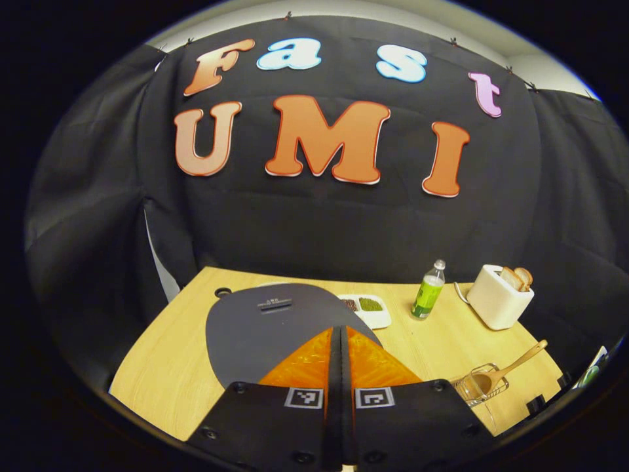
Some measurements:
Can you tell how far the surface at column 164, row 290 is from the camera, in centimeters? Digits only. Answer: 90.6
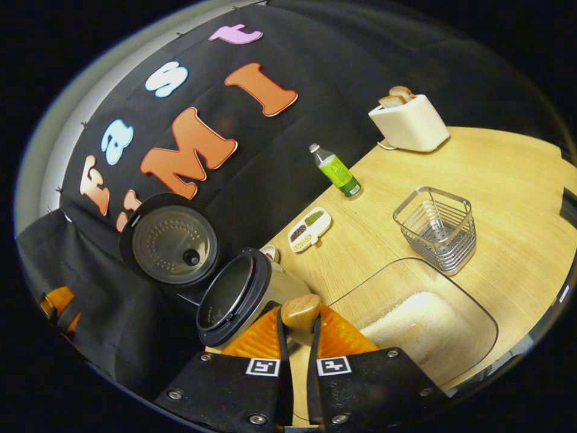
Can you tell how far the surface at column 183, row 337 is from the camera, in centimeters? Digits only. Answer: 75.8
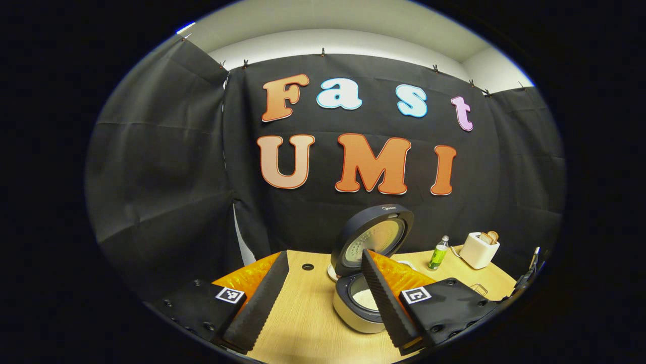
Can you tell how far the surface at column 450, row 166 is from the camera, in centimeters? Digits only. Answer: 72.0
